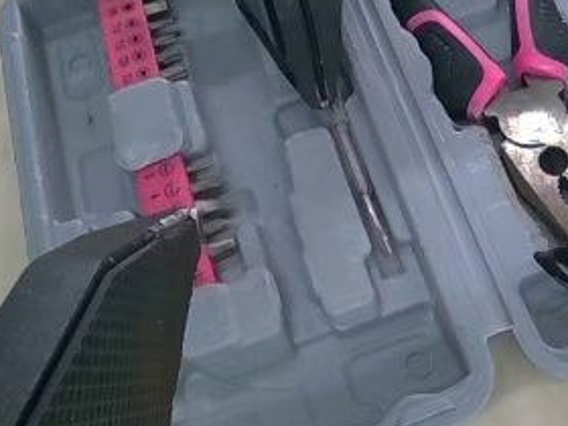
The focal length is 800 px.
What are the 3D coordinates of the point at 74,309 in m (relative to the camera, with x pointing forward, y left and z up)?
(0.072, 0.018, -0.008)

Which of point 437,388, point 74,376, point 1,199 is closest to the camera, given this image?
point 74,376

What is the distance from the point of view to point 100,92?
0.915 feet

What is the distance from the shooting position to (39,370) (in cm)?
6.6

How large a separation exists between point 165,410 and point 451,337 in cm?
13.7

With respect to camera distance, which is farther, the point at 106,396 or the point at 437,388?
the point at 437,388

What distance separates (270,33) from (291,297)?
0.259 feet

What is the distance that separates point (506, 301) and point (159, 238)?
0.146m

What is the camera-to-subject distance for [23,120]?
27.0 cm

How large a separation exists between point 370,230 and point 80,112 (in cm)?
11.1

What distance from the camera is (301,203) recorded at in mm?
239

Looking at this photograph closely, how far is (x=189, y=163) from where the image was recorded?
0.257m

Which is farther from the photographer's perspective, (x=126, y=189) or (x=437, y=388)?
(x=126, y=189)

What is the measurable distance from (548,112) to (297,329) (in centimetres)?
9.9

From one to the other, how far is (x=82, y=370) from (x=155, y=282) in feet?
0.063

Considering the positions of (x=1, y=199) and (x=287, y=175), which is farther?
(x=1, y=199)

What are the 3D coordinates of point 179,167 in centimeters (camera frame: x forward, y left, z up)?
(25.3, 3.2, 1.5)

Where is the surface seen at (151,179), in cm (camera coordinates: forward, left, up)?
(25.3, 4.0, 1.1)

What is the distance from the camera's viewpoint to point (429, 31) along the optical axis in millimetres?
254

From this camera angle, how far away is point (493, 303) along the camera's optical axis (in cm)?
21.4

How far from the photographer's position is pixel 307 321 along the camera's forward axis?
229 millimetres

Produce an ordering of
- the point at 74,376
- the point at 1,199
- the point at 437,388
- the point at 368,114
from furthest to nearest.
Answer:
the point at 1,199
the point at 368,114
the point at 437,388
the point at 74,376

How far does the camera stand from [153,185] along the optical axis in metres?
0.252
